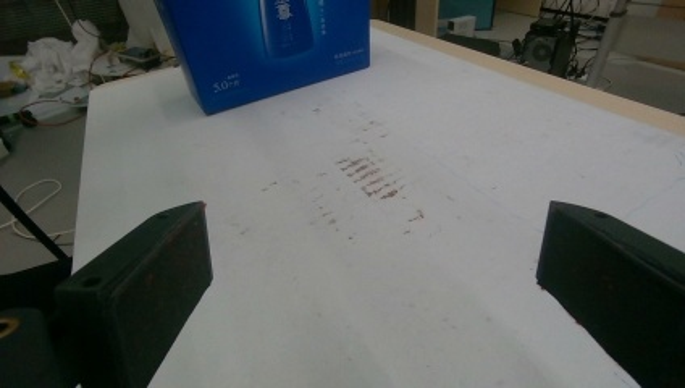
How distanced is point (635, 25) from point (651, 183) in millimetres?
2405

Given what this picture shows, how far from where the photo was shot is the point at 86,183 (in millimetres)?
395

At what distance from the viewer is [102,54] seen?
2398 mm

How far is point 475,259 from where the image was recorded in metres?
0.253

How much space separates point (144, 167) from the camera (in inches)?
16.01

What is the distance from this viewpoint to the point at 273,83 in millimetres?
491

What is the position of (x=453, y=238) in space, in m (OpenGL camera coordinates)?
(0.085, -0.035, -0.270)

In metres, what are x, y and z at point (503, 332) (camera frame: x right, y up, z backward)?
(0.097, -0.083, -0.210)

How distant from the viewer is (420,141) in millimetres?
380

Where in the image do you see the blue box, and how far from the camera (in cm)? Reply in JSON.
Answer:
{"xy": [267, 49], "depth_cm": 45.7}

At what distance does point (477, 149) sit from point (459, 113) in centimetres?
7.9

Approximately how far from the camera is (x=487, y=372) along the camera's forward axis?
0.195 meters

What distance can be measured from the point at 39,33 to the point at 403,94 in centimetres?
318.1

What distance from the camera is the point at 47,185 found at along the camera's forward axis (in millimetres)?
1877

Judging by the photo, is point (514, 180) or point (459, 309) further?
point (514, 180)

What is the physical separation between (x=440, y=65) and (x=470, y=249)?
1.227 ft

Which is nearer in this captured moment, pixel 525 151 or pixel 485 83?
pixel 525 151

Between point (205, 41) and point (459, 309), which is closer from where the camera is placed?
point (459, 309)
